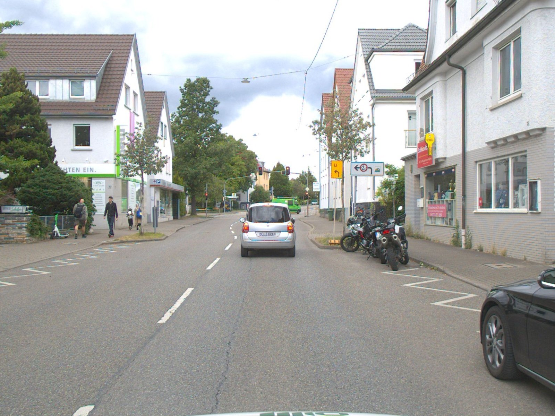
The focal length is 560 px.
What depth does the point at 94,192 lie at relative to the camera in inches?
1346

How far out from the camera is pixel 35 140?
93.0 feet

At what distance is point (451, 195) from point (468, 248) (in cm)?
293

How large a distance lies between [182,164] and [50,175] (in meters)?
47.0

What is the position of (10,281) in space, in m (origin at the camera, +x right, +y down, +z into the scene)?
(-5.77, 1.51, 12.09)

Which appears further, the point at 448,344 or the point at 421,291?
the point at 421,291

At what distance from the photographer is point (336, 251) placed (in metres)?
19.2

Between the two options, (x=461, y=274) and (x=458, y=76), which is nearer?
(x=461, y=274)

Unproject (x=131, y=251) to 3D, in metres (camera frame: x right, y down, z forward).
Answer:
(-5.06, 1.45, 19.44)

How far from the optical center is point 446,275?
12908 millimetres

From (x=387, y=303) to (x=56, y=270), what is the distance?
8.95m

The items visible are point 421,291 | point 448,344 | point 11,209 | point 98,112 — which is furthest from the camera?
point 98,112

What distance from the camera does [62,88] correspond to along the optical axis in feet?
113

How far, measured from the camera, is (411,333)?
6.96 meters

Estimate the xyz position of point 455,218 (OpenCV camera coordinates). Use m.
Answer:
(6.13, 0.35, 19.32)

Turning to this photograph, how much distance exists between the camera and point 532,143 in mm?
13932

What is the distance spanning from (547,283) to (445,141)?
17.0m

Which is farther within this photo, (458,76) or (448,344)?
(458,76)

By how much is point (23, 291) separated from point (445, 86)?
1577 cm

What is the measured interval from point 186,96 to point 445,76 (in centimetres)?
5828

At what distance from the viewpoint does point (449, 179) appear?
2332cm

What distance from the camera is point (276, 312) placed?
8.17 m

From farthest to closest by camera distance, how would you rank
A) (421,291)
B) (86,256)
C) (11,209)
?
1. (11,209)
2. (86,256)
3. (421,291)
